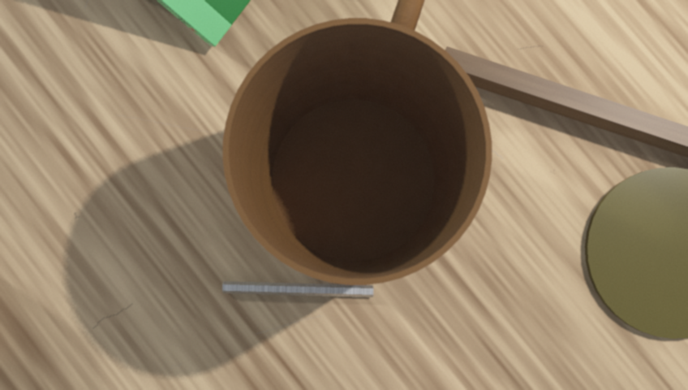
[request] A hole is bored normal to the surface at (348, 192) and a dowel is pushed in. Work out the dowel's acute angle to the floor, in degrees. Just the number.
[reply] 90
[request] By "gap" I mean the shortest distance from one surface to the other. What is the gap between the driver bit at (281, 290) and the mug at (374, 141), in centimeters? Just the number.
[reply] 1.0
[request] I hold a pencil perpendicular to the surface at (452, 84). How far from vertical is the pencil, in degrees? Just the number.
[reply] 90
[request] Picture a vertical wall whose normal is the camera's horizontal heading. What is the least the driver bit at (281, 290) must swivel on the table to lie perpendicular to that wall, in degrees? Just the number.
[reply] 89
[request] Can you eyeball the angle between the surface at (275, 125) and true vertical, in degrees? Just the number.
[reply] 6
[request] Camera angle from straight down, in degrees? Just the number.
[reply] 5
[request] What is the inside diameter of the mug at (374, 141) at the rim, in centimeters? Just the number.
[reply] 9.2
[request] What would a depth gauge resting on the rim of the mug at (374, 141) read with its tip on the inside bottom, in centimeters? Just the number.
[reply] 9.5
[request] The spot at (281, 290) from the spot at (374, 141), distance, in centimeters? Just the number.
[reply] 8.7
